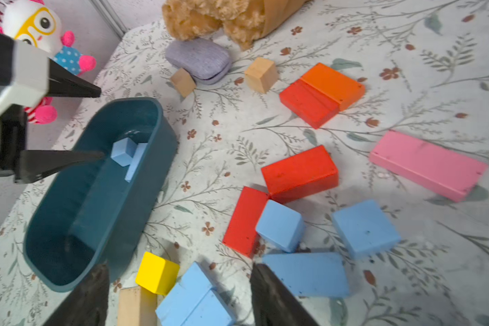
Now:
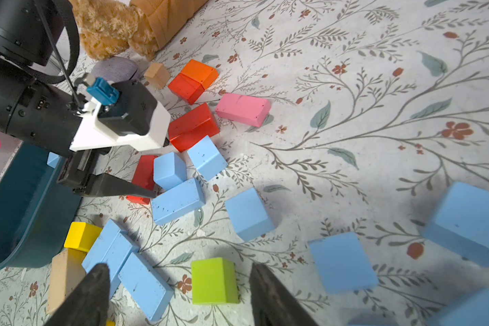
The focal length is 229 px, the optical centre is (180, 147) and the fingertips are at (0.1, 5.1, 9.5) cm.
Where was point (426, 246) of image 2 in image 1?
out of view
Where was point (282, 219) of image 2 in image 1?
out of view
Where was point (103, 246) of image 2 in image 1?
[184, 299]
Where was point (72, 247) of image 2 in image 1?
[148, 288]
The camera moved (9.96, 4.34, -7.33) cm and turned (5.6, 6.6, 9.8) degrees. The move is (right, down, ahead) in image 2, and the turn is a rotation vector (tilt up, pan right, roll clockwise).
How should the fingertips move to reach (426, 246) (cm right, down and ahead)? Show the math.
In image 1: out of view, so can't triangulate
Estimated depth ≈ 15.5 cm
Right of the camera ≈ 16.7 cm
Down from the camera ≈ 6.3 cm
From the fingertips = (right, down, depth) − fingertips = (16.7, 6.3, 15.5) − (0.1, 5.1, 9.5) = (16.6, 1.2, 6.0) cm
Would closing now pinch that exact spot? no
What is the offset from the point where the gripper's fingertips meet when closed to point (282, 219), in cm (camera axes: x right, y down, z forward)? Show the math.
In image 1: out of view, so can't triangulate
Estimated depth ≈ 20.6 cm
Right of the camera ≈ 9.2 cm
Down from the camera ≈ 6.1 cm
From the fingertips = (right, down, depth) − fingertips = (9.2, 6.1, 20.6) − (0.1, 5.1, 9.5) = (9.1, 1.0, 11.1) cm
Would closing now pinch that exact spot? no
